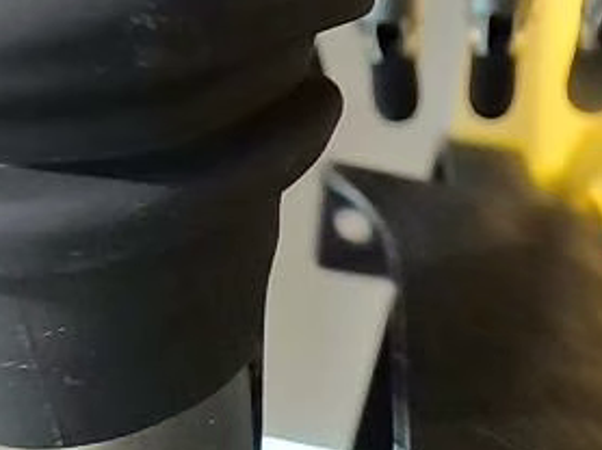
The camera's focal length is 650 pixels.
Estimate depth: point (92, 399). -> 73 millimetres
Distance from point (325, 9) to point (139, 379)? -> 43 millimetres
what depth is point (139, 379) at -> 73 millimetres
